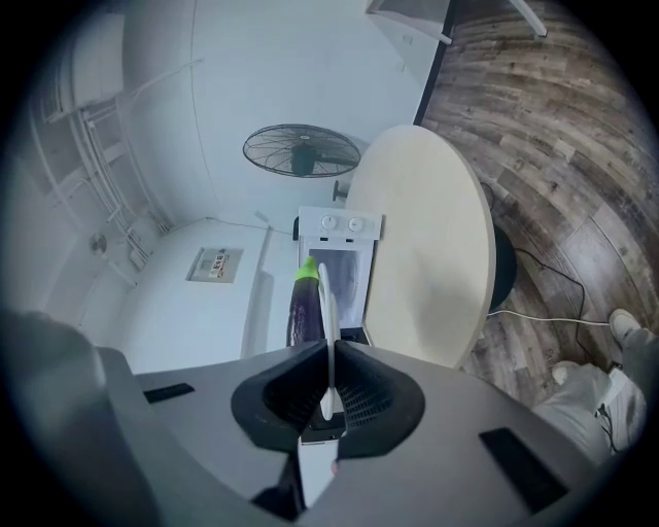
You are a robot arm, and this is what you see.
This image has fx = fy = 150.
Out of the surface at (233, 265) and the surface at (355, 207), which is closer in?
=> The surface at (355, 207), I think.
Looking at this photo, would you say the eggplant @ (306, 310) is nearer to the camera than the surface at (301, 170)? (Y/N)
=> Y
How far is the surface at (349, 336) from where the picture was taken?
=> Depth: 53.7 cm.
